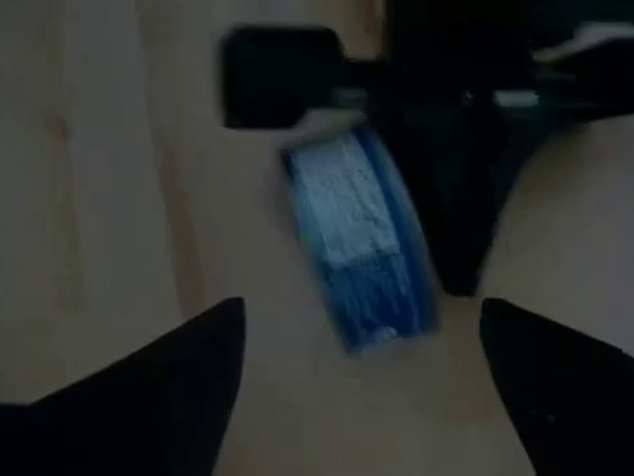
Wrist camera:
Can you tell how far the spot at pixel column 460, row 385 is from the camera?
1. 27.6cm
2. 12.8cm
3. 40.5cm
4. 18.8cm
4
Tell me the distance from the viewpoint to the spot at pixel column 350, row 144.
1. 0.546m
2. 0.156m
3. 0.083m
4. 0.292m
2
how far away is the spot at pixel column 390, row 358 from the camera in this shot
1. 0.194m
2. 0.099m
1
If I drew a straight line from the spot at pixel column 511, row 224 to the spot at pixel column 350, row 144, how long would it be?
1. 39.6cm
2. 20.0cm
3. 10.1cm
3
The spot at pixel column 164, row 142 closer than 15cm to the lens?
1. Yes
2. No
2
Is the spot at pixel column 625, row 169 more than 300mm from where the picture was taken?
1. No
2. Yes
1
